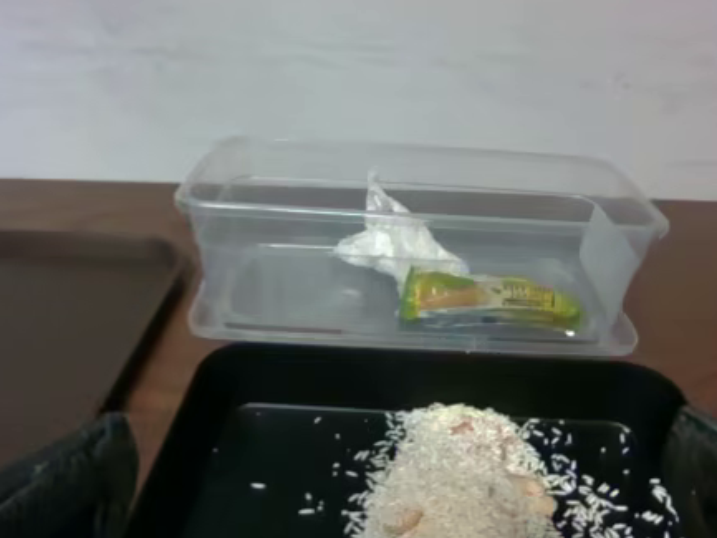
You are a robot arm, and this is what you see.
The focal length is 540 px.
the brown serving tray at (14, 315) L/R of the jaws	left
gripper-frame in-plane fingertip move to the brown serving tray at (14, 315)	27.2 centimeters to the left, 12.3 centimeters down
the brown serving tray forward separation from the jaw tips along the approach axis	26.0 centimeters
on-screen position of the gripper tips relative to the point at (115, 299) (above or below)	below
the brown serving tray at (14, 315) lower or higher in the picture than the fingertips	higher
